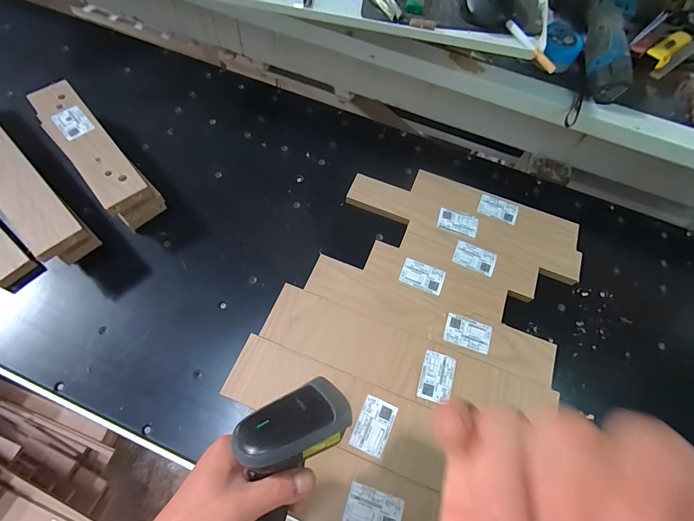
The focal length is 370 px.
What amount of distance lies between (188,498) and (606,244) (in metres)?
0.658

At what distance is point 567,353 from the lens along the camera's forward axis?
0.512 m

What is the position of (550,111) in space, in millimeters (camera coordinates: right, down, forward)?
(298, -218, 544)

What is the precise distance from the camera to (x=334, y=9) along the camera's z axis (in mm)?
457

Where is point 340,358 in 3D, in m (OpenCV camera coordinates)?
(-0.009, 0.125, 0.476)

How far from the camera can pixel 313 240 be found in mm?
569

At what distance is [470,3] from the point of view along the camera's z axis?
17.16 inches

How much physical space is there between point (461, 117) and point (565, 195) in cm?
40.8

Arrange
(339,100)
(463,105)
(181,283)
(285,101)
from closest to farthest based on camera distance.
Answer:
1. (181,283)
2. (285,101)
3. (463,105)
4. (339,100)

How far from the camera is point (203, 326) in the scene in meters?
0.505

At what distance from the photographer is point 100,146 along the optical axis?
1.731 feet

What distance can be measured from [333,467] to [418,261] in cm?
28.8

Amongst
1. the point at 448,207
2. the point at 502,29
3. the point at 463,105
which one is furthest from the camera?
the point at 463,105

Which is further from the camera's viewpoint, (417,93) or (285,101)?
(417,93)

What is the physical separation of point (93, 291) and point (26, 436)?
94.5 centimetres

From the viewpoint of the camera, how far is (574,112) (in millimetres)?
528

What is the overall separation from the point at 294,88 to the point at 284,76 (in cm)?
4.1

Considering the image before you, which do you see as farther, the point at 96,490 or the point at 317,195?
the point at 96,490

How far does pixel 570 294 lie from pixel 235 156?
22.51 inches

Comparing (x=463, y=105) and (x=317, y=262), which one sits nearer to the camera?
(x=317, y=262)

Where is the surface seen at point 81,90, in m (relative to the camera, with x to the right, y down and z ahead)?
(-0.480, -0.307, 0.670)

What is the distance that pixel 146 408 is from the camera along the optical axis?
45.5 centimetres

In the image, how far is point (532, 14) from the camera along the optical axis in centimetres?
45.7
